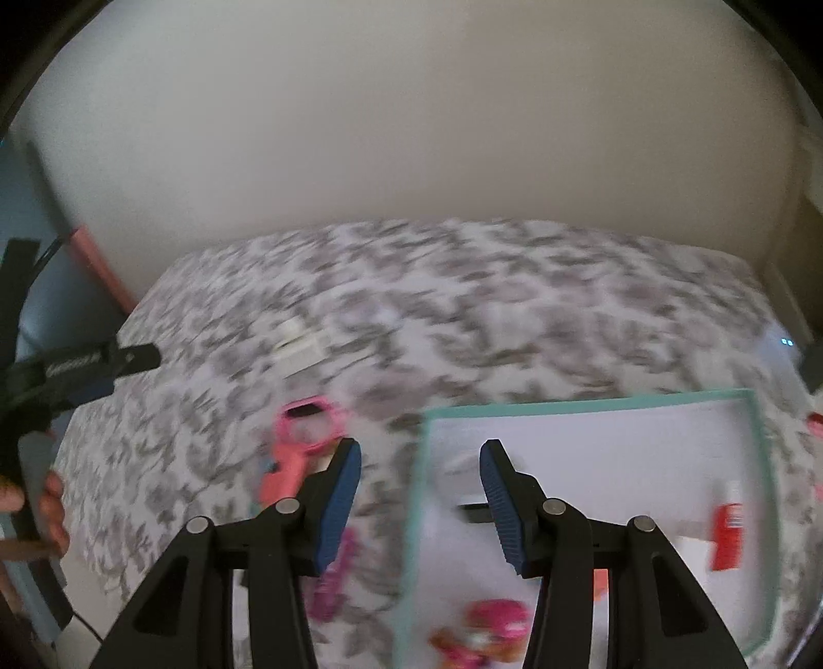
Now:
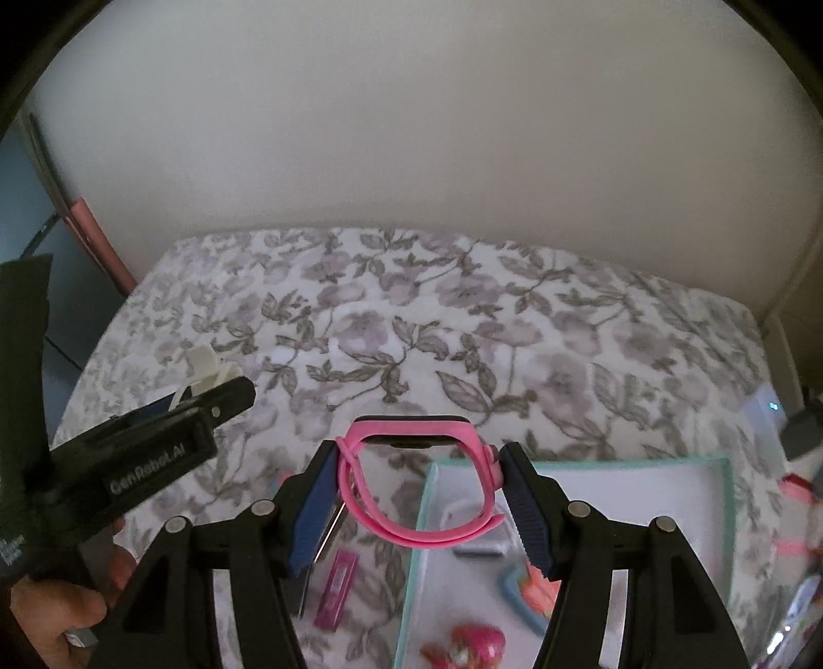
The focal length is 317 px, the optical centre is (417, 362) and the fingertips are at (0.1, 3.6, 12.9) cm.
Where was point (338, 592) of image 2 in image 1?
[333, 574]
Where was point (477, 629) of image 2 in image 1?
[492, 605]
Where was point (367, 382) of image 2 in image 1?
[360, 352]
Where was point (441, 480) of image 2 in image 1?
[439, 438]
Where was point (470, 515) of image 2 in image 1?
[472, 470]
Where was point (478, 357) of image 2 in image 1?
[472, 317]
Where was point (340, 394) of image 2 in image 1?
[334, 366]
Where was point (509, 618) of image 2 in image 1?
[530, 587]
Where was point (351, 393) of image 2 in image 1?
[344, 364]
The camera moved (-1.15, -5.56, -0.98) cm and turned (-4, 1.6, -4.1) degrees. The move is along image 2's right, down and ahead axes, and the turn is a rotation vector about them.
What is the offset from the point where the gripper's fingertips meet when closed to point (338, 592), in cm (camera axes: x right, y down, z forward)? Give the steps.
Same point in image 1: (333, 574)
Lens distortion: too large to triangulate
Estimated depth ≈ 20.2 cm
Right of the camera ≈ -6.4 cm
Down from the camera ≈ 18.7 cm
Offset = (right, down, depth) − fingertips = (-6.4, 18.7, 20.2) − (0.1, 3.6, 12.9) = (-6.5, 15.1, 7.3) cm
If I closed now, would that point be between the fingertips? no
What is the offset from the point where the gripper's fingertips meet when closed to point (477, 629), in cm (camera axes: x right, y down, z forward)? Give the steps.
Same point in image 1: (492, 605)
Lens distortion: too large to triangulate
Estimated depth ≈ 16.3 cm
Right of the camera ≈ 4.3 cm
Down from the camera ≈ 19.0 cm
Offset = (right, down, depth) − fingertips = (4.3, 19.0, 16.3) − (0.1, 3.6, 12.9) = (4.2, 15.4, 3.4) cm
If I closed now, would that point be between the fingertips? no
